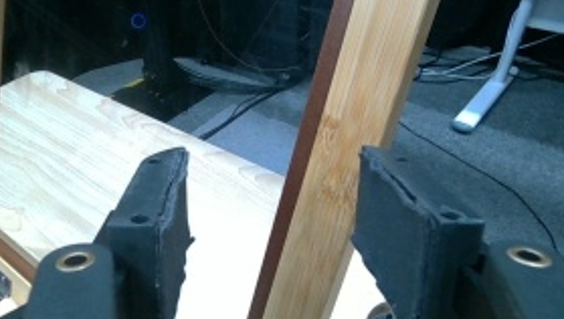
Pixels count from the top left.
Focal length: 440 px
**Range to the spot at (356, 148)?**
about 0.12 metres

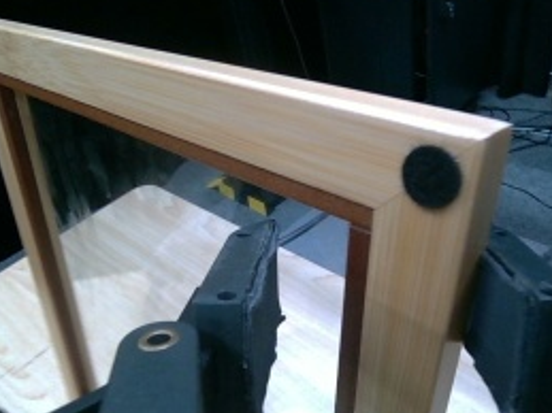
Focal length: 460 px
**Range to the spot at (99, 5)?**
about 1.15 metres

